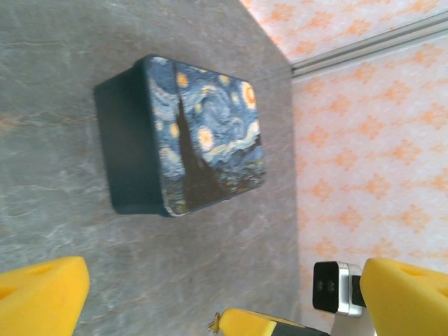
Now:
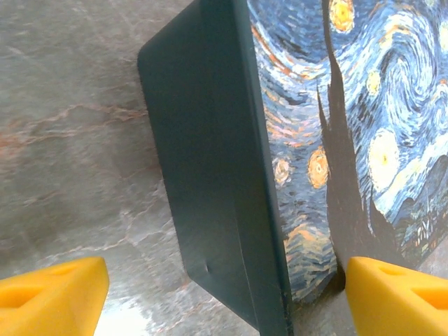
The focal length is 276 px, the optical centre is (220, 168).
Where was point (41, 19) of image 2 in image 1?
[34, 69]
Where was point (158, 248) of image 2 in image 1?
[80, 198]
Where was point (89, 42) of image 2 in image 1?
[55, 83]
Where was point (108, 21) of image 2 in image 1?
[66, 75]
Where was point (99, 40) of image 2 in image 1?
[61, 83]
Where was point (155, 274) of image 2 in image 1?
[76, 213]
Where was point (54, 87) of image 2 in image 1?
[35, 100]
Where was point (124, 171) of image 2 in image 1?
[66, 150]
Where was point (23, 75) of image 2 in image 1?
[21, 92]
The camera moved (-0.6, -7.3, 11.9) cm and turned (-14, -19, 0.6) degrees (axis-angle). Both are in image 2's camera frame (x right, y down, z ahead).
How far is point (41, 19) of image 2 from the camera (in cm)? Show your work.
Same point in image 1: (34, 69)
Lens distortion: small
With the camera's turn undone = (34, 69) rotated by (14, 19, -0.6) degrees = (132, 8)
Parallax in x = 132 − 41 = 91 px
Pixels from centre = 132 − 220 = -88 px
Depth = (focal length × move right − pixels from centre × move ahead) ÷ parallax = (276 × (-0.6) − (-88) × 11.9) ÷ 91 = (-165.6 − (-1047.2)) ÷ 91 = 881.6 ÷ 91 = 9.7 cm
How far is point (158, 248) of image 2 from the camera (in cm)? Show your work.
Same point in image 1: (80, 198)
Lens distortion: small
With the camera's turn undone = (80, 198) rotated by (14, 19, -0.6) degrees = (182, 131)
Parallax in y = 131 − 248 = -117 px
Pixels from centre = 131 − 168 = -37 px
Depth = (focal length × move down − pixels from centre × move ahead) ÷ parallax = (276 × (-7.3) − (-37) × 11.9) ÷ (-117) = (-2014.8 − (-440.3)) ÷ (-117) = -1574.5 ÷ (-117) = 13.5 cm
